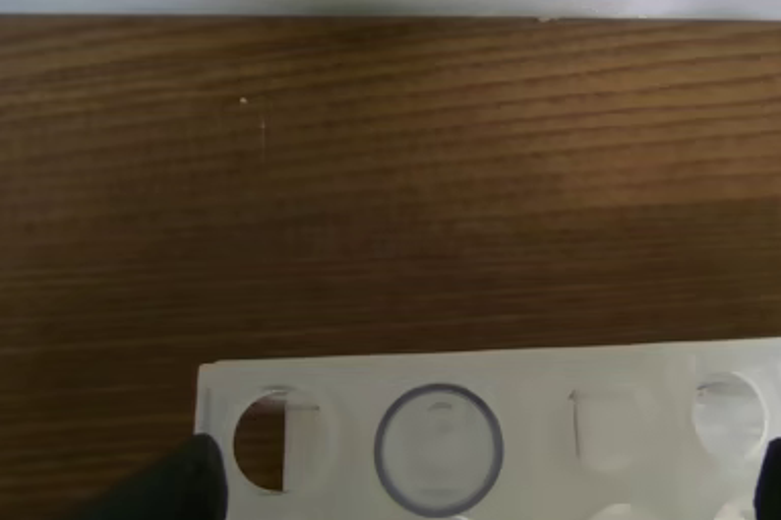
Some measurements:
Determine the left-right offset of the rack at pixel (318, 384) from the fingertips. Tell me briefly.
Best guess: 3.4 cm left.
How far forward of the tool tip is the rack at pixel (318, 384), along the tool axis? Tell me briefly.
2.7 cm more.
